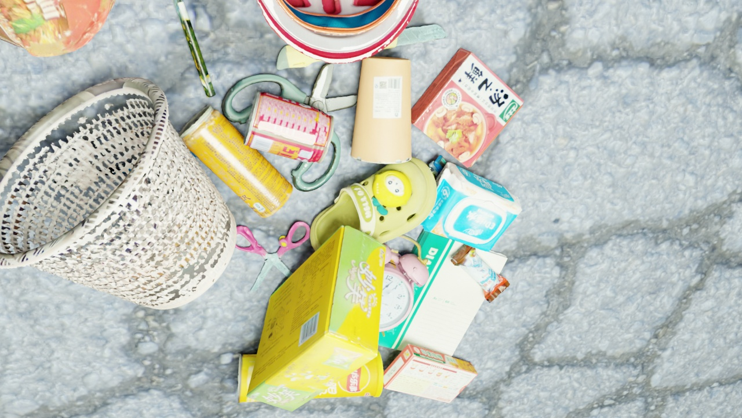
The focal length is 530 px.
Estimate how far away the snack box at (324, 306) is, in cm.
67.0
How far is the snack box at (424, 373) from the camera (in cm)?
85.5
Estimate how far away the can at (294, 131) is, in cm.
62.8
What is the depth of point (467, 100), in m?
0.676
